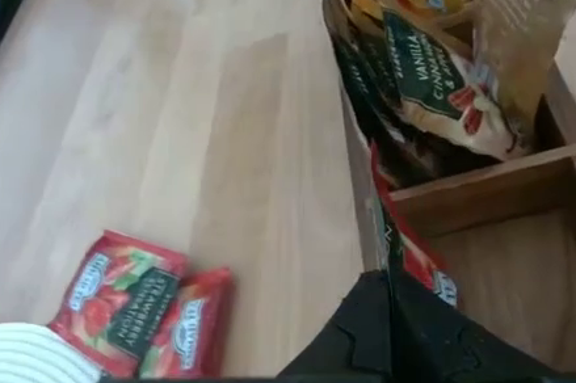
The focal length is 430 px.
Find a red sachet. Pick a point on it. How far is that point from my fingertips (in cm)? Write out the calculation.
Where the fingertips would meet: at (380, 281), depth ≈ 11.0 cm
Red sachet: at (122, 289), depth ≈ 22.0 cm
Forward = object depth − fingertip depth = 22.0 − 11.0 = 11.0 cm
Right of the fingertips ≈ -12.4 cm
Down from the fingertips ≈ 2.3 cm
Distance = √(forward² + right² + down²) = √(11.0² + (-12.4)² + 2.3²) = 16.7 cm
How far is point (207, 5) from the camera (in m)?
0.33
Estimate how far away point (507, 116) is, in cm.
14.7
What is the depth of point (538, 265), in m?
0.16
